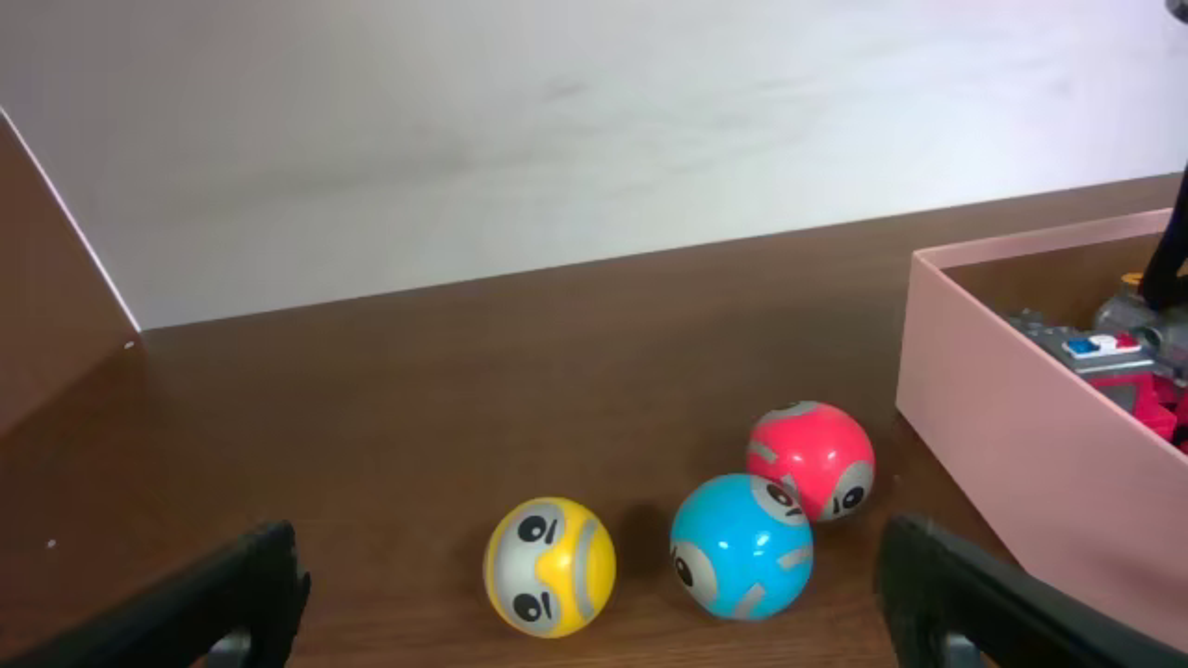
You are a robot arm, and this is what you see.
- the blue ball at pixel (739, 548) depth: 0.233 metres
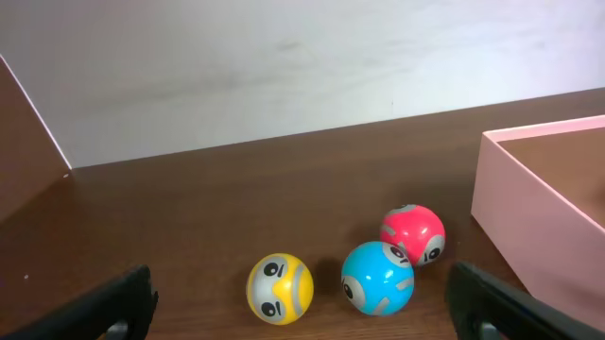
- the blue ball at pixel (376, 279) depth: 0.233 metres
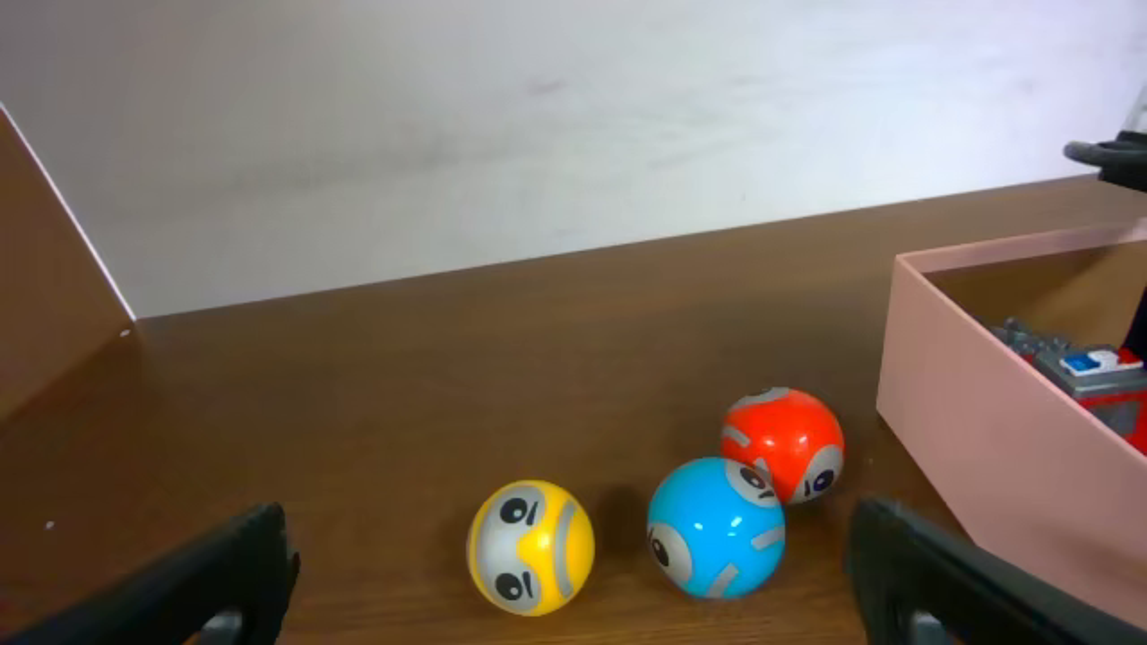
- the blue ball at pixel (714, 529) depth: 0.233 metres
